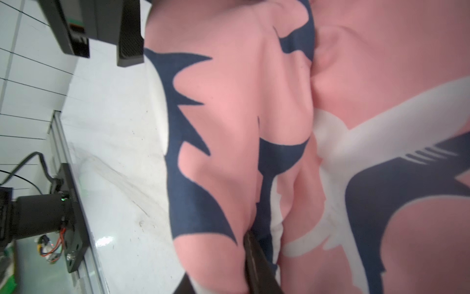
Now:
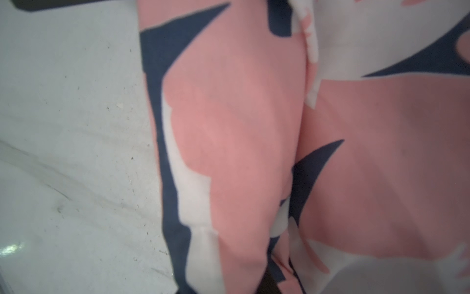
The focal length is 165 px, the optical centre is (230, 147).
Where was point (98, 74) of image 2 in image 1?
hidden
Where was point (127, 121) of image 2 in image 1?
hidden
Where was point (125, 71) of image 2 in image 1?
hidden
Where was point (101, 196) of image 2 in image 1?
hidden
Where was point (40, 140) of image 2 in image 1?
[129, 164]
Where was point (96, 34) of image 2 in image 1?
hidden
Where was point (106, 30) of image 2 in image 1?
hidden
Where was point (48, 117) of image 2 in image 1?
[135, 145]
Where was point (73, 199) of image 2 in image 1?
[150, 215]
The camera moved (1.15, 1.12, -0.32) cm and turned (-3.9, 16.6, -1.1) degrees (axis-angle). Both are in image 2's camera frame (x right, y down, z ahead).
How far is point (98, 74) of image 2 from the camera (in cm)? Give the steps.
In image 1: hidden, so can't triangulate
Depth by eye ≈ 16.3 cm
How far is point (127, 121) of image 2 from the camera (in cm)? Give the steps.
In image 1: hidden, so can't triangulate
Depth by eye ≈ 14.9 cm
